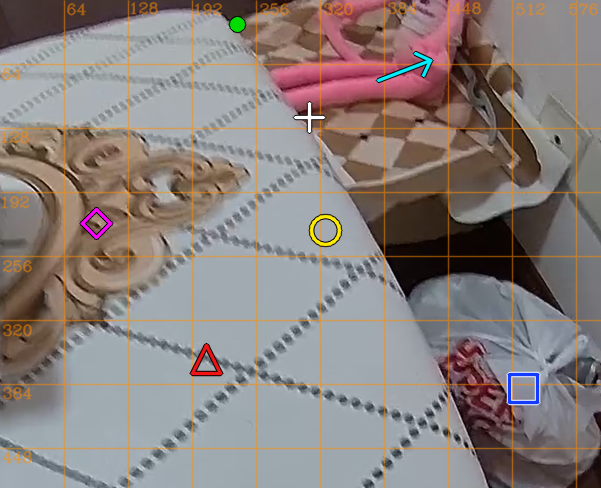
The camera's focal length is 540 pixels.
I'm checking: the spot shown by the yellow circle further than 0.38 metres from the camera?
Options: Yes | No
No
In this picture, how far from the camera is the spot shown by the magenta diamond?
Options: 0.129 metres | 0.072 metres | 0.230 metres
0.230 metres
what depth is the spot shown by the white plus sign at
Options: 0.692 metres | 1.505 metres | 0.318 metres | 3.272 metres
0.692 metres
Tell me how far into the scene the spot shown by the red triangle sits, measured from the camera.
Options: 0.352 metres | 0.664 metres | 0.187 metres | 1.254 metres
0.187 metres
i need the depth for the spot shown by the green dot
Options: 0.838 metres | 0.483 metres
0.838 metres
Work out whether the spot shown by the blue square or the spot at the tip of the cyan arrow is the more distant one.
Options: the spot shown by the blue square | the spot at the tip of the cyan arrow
the spot at the tip of the cyan arrow
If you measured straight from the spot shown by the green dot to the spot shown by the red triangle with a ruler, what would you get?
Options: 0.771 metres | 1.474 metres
0.771 metres
